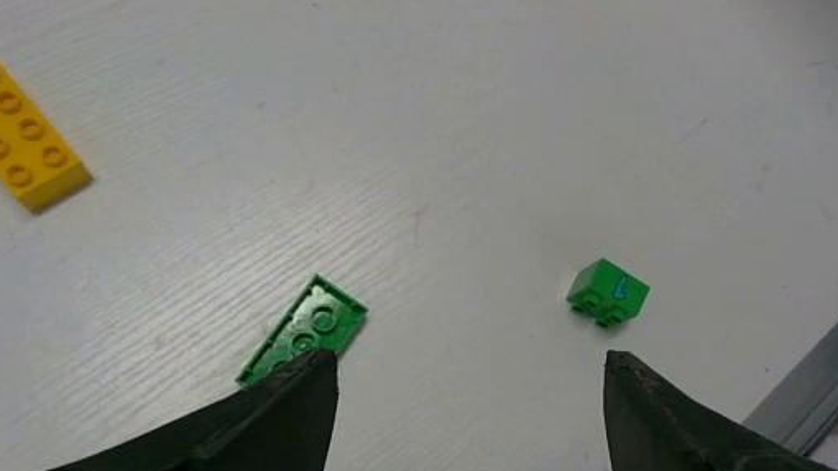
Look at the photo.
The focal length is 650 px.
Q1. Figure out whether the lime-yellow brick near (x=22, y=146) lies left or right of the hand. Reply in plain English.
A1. Easy: left.

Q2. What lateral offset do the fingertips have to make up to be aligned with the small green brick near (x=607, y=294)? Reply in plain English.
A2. 2.6 in to the right, more or less.

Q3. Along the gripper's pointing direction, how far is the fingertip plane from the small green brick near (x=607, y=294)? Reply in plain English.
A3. 5.2 in along the approach axis.

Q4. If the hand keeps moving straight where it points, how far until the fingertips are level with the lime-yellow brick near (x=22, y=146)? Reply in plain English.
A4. 5.9 in.

